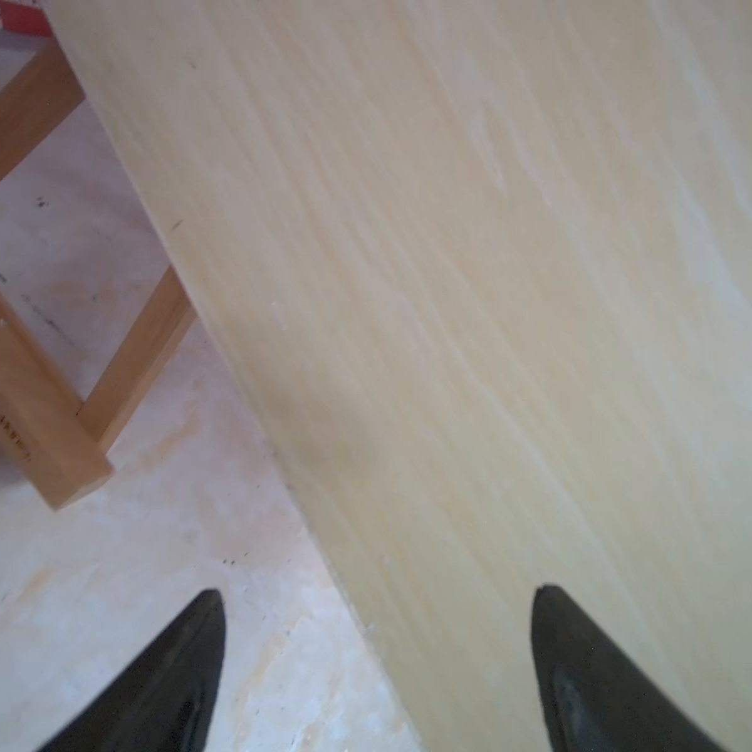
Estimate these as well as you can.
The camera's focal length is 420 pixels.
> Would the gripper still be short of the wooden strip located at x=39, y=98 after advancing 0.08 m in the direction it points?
Yes
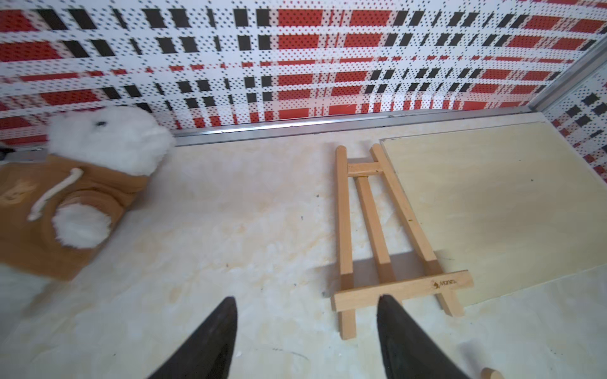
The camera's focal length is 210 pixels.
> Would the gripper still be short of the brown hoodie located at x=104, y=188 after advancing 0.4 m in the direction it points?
No
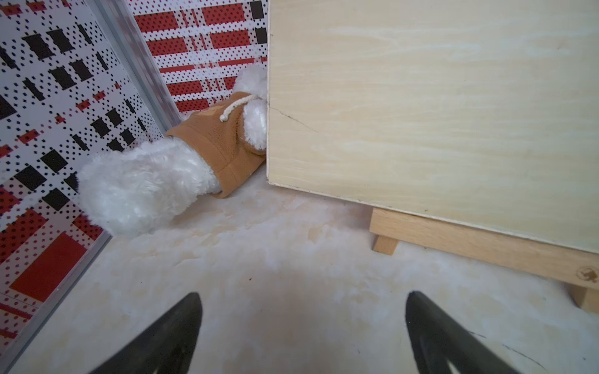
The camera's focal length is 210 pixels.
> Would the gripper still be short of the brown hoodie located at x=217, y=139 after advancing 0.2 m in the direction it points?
No
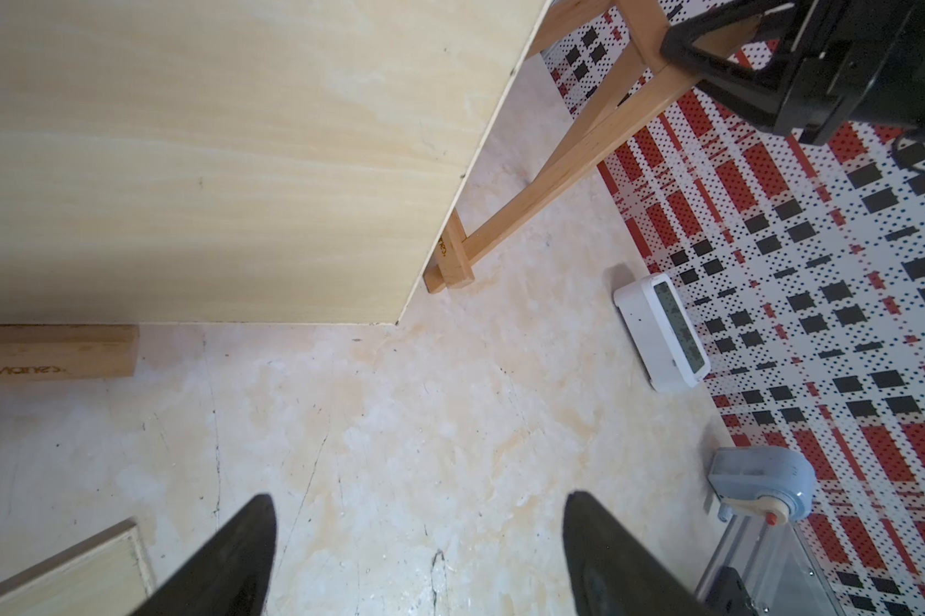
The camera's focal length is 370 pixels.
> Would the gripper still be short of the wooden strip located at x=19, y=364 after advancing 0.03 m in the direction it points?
Yes
